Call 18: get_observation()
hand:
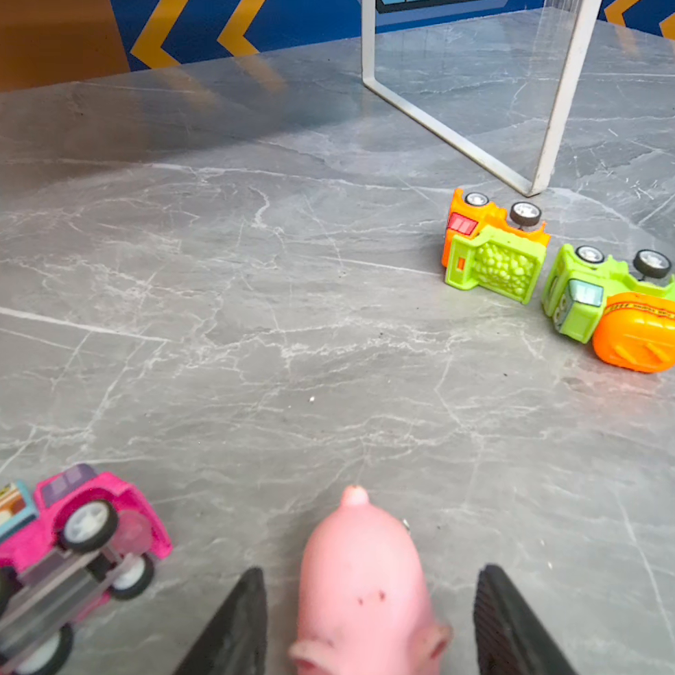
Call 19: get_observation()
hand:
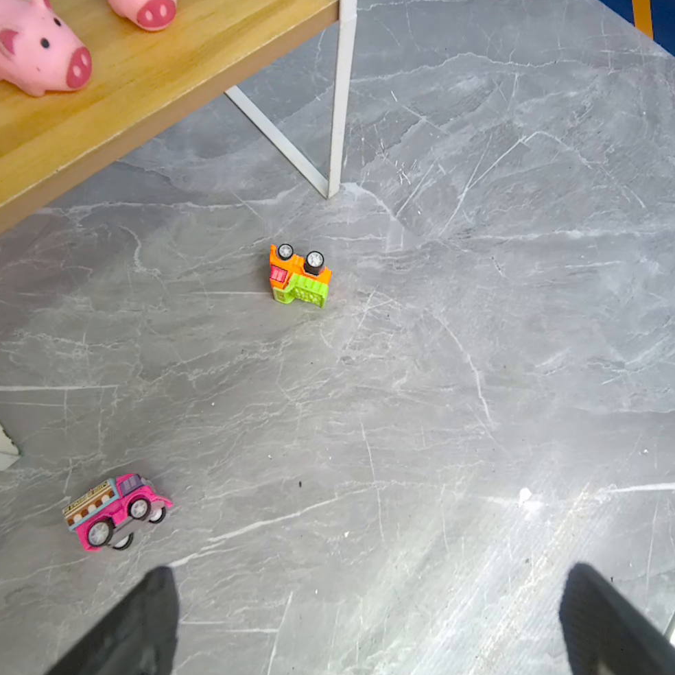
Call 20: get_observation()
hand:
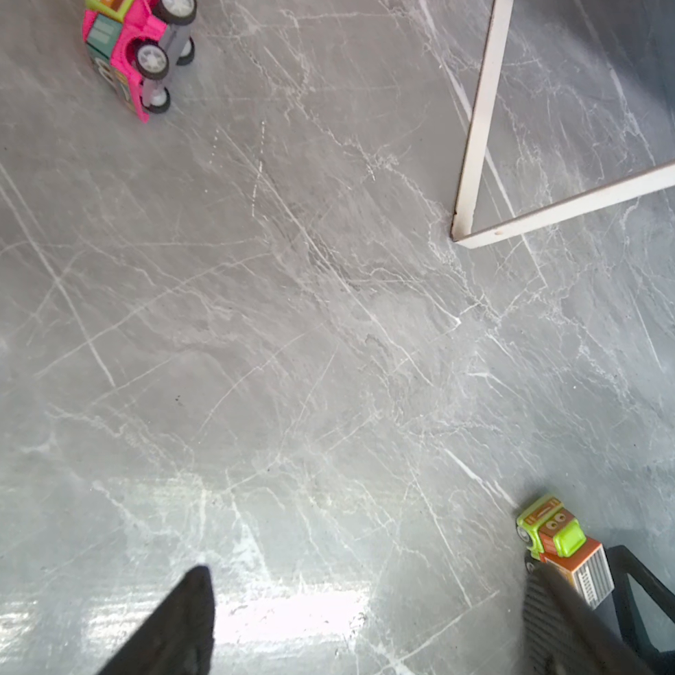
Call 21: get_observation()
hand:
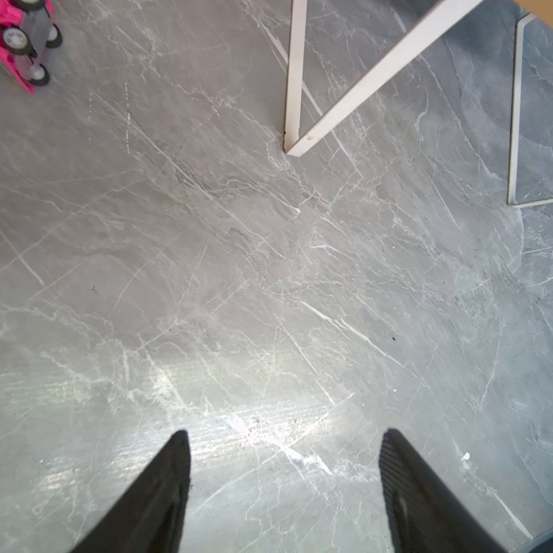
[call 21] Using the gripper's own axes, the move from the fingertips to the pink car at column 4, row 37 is 13.2cm to the left, 11.5cm up and 11.8cm forward.
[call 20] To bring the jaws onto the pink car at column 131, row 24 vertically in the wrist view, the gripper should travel 10.4cm up.
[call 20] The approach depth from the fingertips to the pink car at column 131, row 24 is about 12.9cm.
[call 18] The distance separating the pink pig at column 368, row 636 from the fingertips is 0.8cm.
